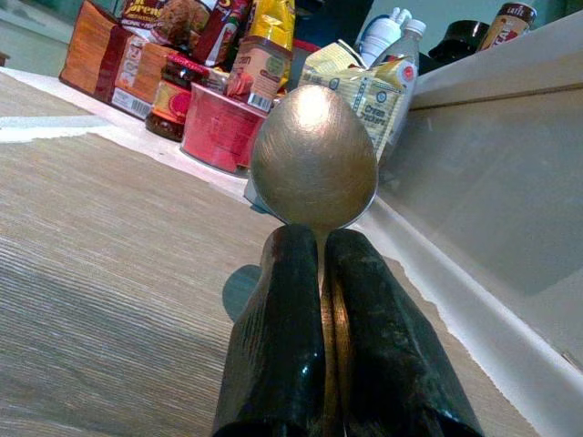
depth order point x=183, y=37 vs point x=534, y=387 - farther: point x=183, y=37
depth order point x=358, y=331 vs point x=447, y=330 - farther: point x=447, y=330
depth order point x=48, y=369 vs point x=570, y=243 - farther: point x=570, y=243
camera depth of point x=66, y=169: 23.7 cm
